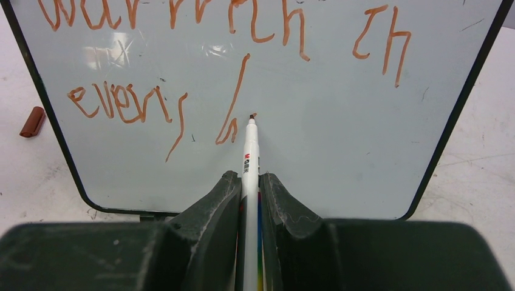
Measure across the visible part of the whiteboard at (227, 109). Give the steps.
True size: about 28.7 cm
Edge pixels: (46, 109), (452, 109)
Size in pixels = 452 - 46 = 406 px
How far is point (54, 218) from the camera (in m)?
0.258
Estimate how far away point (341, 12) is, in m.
0.148
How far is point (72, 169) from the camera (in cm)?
22.2
